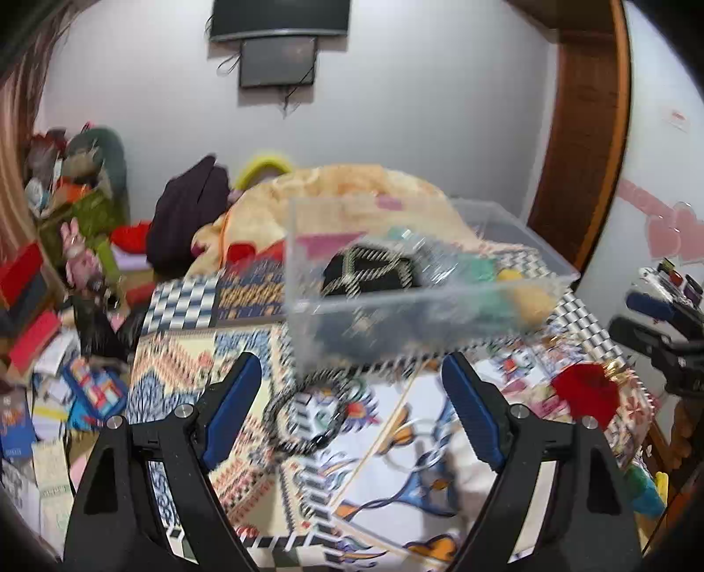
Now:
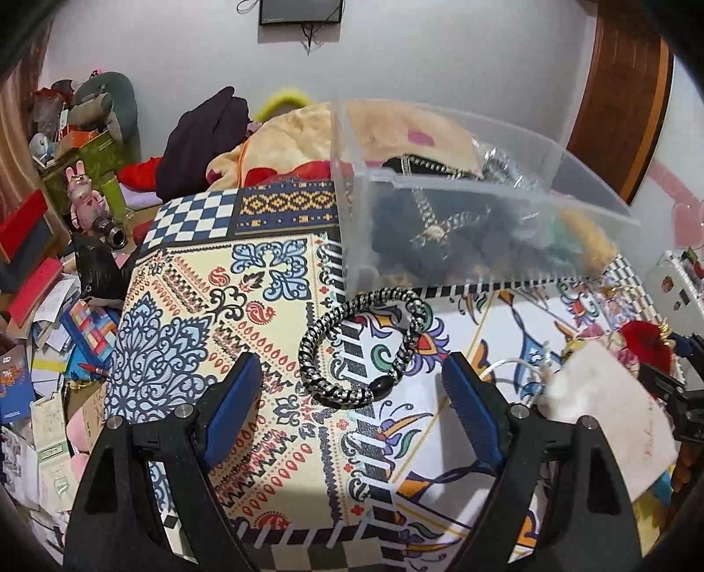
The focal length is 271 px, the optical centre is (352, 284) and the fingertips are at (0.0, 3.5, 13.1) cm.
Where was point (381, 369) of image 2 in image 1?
[321, 428]
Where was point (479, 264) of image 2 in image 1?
[412, 340]
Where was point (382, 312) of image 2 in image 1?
[326, 384]
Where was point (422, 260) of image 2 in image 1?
[354, 347]
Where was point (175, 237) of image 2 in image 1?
[169, 324]
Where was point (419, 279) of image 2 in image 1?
[355, 358]
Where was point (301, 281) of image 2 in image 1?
[266, 365]
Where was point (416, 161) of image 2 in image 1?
[359, 253]
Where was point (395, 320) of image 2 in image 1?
[335, 391]
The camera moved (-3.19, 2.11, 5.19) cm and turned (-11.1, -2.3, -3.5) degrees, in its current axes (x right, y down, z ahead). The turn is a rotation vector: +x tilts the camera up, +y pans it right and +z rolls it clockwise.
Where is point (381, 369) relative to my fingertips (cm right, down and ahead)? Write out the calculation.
Same point in image 1: (321, 428)
Lens distortion: too large to triangulate
Depth ≈ 12.7 cm
Right of the camera = (x − centre x) × depth ÷ focal length = (381 − 352) × 12.7 ÷ 271 = 1.4 cm
Down from the camera = (y − centre y) × depth ÷ focal length = (369 − 284) × 12.7 ÷ 271 = 4.0 cm
Offset = (right, down, depth) − fingertips = (1.4, 4.0, 12.7) − (0.0, 3.5, 13.1) = (1.4, 0.5, -0.4) cm
Between the fingers? yes
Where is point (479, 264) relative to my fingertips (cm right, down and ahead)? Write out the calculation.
Same point in image 1: (412, 340)
Lens distortion: too large to triangulate
Depth ≈ 14.6 cm
Right of the camera ≈ 7.5 cm
Down from the camera ≈ -1.2 cm
Offset = (right, down, depth) − fingertips = (7.5, -1.2, 14.6) − (0.0, 3.5, 13.1) = (7.5, -4.7, 1.5) cm
Between the fingers? no
